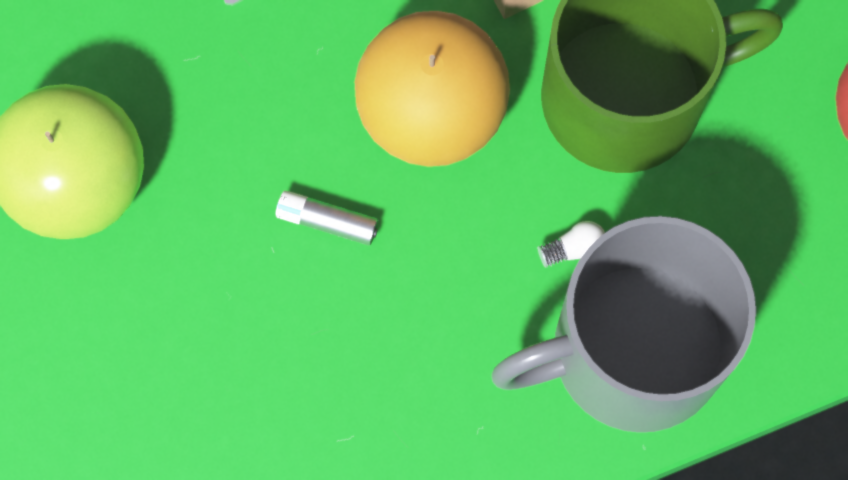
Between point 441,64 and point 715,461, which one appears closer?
point 441,64

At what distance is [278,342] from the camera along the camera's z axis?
0.949 metres

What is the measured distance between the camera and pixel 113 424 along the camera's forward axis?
93.9 centimetres

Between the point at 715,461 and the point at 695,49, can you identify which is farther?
the point at 715,461

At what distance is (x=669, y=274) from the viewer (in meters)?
0.953

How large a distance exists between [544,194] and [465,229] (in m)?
0.044

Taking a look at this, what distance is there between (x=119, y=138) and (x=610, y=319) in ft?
0.844

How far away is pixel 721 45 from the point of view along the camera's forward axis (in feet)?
2.954

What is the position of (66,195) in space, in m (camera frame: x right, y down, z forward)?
(-0.170, -0.021, 0.904)

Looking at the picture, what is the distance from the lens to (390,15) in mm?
993

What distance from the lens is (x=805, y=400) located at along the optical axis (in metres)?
0.941

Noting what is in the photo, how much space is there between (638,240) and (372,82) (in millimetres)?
149

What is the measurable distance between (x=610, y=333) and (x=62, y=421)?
275 millimetres

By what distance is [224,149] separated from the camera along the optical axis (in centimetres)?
97.4

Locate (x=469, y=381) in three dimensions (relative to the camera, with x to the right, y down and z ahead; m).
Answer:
(0.023, 0.070, 0.944)

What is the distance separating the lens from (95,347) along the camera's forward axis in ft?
3.112

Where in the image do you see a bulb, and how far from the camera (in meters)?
(570, 243), 0.944 meters

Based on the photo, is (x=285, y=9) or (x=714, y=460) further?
(x=714, y=460)
